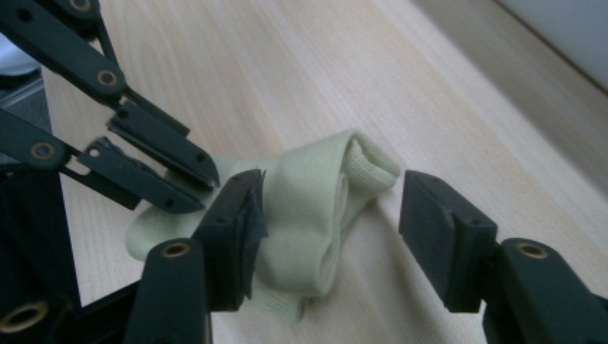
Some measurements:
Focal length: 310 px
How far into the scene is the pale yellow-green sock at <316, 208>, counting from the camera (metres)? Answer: about 0.09 metres
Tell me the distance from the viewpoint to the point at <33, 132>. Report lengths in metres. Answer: about 0.09 metres
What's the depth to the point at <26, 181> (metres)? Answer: about 0.28 metres
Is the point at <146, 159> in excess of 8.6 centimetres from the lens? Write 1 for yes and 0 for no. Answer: 1
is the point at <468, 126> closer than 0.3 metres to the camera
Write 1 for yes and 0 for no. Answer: 1
